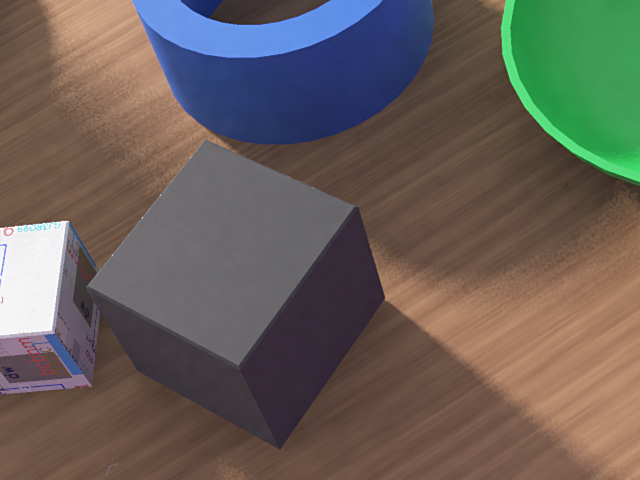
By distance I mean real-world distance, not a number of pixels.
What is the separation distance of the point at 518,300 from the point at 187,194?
4.38 inches

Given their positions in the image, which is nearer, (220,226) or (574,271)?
(220,226)

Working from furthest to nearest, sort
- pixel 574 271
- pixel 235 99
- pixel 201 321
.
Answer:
pixel 235 99, pixel 574 271, pixel 201 321

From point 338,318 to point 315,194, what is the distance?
41 mm

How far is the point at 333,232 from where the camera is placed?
40.8cm

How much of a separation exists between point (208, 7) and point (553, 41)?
13.8cm

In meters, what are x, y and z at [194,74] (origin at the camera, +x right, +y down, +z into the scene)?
(-0.043, -0.057, 0.481)

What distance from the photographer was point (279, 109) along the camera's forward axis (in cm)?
48.3

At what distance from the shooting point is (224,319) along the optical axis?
15.69 inches

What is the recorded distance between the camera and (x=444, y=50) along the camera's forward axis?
510 mm

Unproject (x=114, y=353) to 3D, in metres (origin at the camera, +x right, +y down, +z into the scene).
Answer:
(-0.069, 0.038, 0.464)

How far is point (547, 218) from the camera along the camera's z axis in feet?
1.51

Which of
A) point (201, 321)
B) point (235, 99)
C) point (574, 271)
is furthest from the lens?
point (235, 99)

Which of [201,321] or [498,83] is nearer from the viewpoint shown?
[201,321]

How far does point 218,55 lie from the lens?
464 mm

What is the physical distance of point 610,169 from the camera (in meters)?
0.43

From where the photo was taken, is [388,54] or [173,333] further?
[388,54]

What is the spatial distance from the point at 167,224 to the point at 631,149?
15.7cm

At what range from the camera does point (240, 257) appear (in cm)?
40.9

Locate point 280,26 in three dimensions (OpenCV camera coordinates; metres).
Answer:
(-0.013, -0.072, 0.466)

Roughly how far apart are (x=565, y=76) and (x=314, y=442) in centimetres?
15.4

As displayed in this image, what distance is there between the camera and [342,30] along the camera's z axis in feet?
1.51

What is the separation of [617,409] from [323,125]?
0.483 feet
